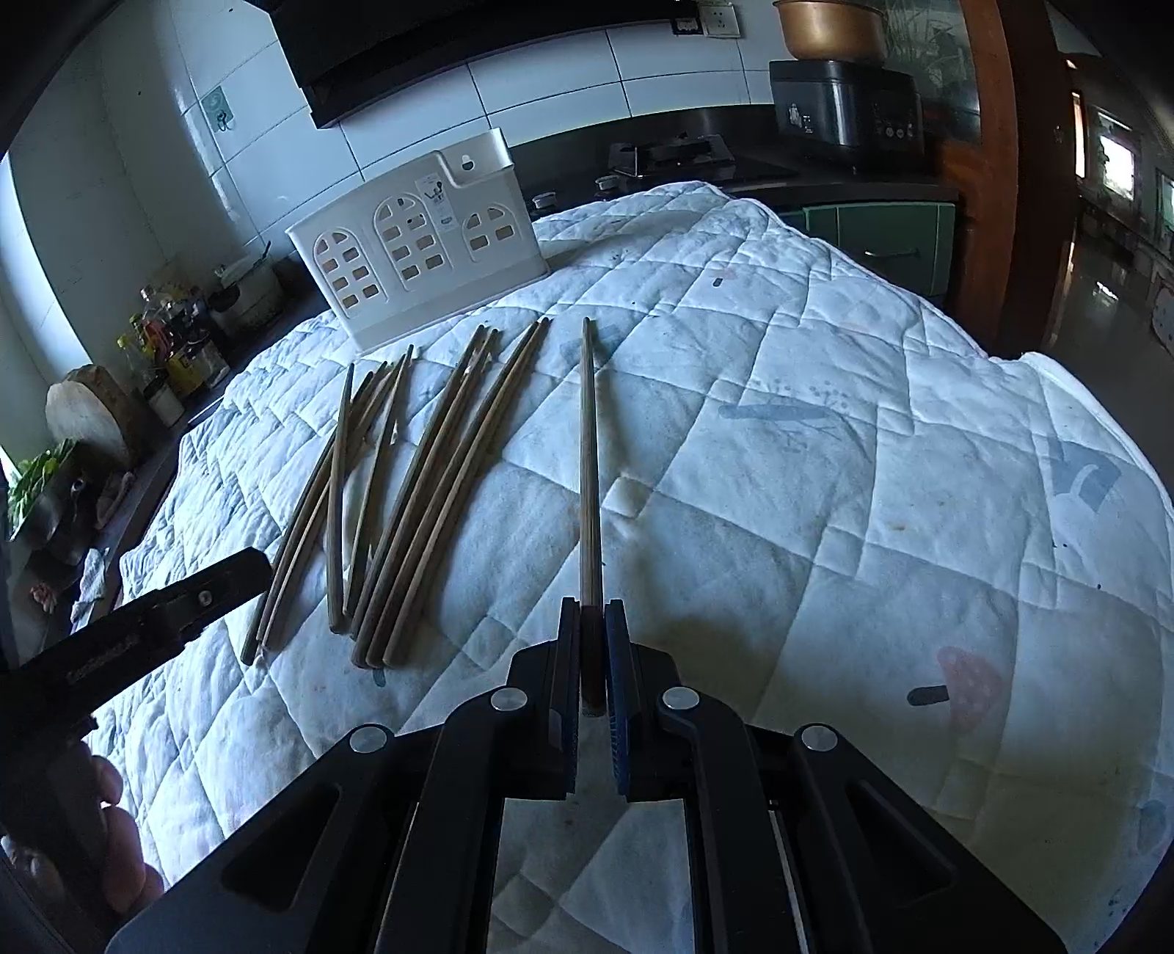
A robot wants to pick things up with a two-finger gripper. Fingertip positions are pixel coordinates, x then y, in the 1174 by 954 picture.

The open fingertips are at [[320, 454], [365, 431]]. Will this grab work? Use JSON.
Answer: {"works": true}

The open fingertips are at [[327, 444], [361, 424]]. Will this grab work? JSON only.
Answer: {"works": true}

